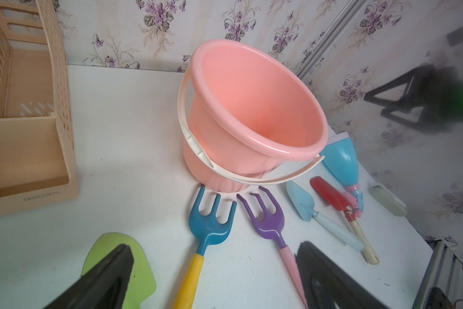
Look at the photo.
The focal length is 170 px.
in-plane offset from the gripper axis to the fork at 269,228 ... 9.9 cm right; 17.3 cm down
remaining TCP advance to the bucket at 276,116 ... 27.0 cm
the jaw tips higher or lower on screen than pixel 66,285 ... higher
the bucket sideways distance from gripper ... 11.9 cm right
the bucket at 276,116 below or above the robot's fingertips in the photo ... above
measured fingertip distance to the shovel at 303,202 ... 37.1 cm
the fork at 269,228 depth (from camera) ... 32.0 cm
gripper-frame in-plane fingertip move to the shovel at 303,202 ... 20.4 cm right; 18.8 cm down
